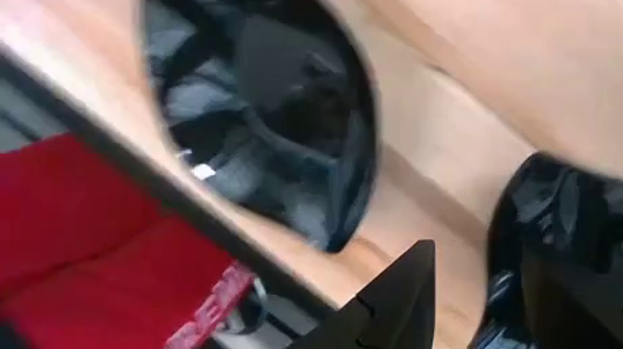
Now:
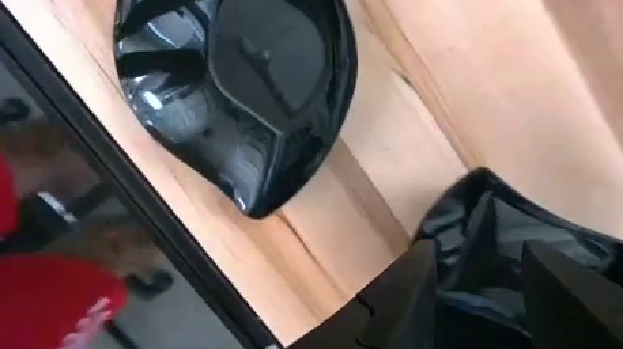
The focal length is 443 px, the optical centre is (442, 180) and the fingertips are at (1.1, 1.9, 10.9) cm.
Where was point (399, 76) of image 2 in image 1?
[430, 68]
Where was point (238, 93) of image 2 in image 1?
[282, 133]
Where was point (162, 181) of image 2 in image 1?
[249, 236]
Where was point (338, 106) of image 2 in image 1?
[371, 121]
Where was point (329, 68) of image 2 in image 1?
[355, 83]
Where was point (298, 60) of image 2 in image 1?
[325, 84]
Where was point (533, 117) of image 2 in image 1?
[598, 67]
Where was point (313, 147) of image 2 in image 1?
[362, 171]
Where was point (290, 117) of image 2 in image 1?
[336, 142]
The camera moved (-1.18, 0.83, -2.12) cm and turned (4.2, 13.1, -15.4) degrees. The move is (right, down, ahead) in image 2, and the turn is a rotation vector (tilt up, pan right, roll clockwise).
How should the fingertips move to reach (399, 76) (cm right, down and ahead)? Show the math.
Match in image 1: (430, 68)
Lens distortion: small
Corrected for the turn = (430, 68) rotated by (-4.2, -13.1, 15.4) degrees = (355, 87)
Shift in x = 355 - 399 = -44 px
Pixels from centre = 355 - 442 = -87 px
Depth = (focal length × move right - pixels from centre × move ahead) / shift = (443 × (-1.18) - (-87) × (-2.12)) / (-44) = (-522.74 - 184.44) / (-44) = -707.18 / (-44) = 16.1 cm
Right of the camera = (x - centre x) × depth / focal length = (399 - 442) × 16.1 / 443 = -1.6 cm
Down from the camera = (y - centre y) × depth / focal length = (76 - 180) × 16.1 / 443 = -3.8 cm
From the fingertips = (right, down, depth) - fingertips = (-1.6, -3.8, 16.1) - (1.1, 1.9, 10.9) = (-2.7, -5.7, 5.2) cm
Is that point where the fingertips would close? no
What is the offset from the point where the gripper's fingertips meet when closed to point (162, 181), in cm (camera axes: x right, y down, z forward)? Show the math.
Match in image 1: (249, 236)
Lens distortion: small
Corrected for the turn = (249, 236) rotated by (-4.2, -13.1, 15.4) degrees = (97, 203)
Shift in x = 97 - 162 = -65 px
Pixels from centre = 97 - 442 = -345 px
Depth = (focal length × move right - pixels from centre × move ahead) / shift = (443 × (-1.18) - (-345) × (-2.12)) / (-65) = (-522.74 - 731.4) / (-65) = -1254.14 / (-65) = 19.3 cm
Right of the camera ≈ -12.4 cm
Down from the camera ≈ 0.0 cm
From the fingertips = (right, down, depth) - fingertips = (-12.4, 0.0, 19.3) - (1.1, 1.9, 10.9) = (-13.5, -1.9, 8.4) cm
Is that point where the fingertips would close? no
